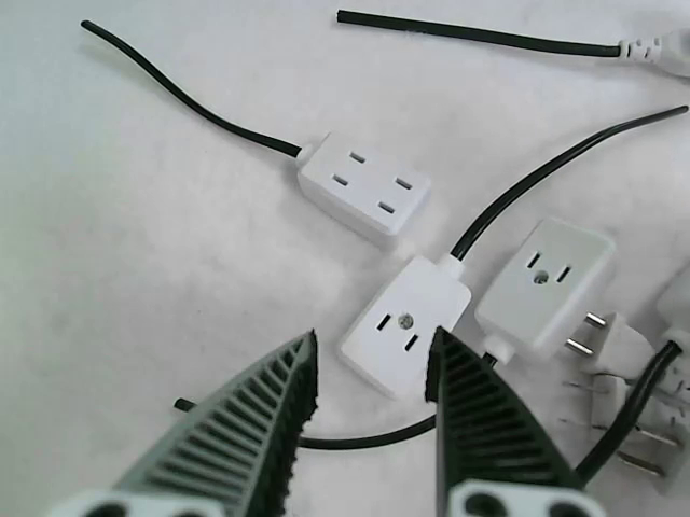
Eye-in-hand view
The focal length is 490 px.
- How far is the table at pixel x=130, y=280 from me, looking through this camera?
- 0.181 metres.
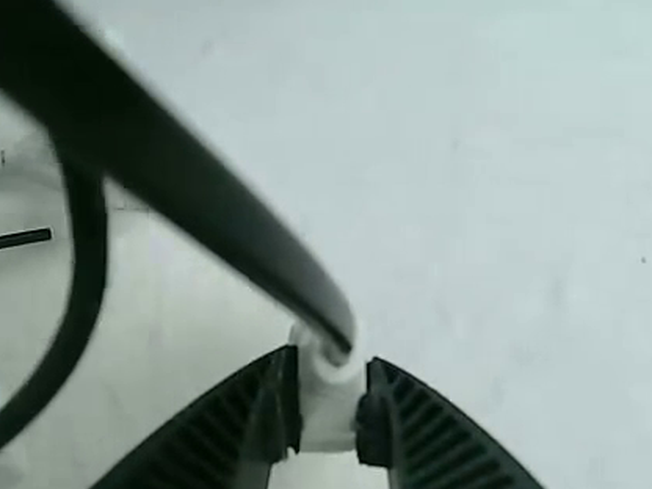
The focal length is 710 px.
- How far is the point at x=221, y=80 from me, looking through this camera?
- 0.258 metres.
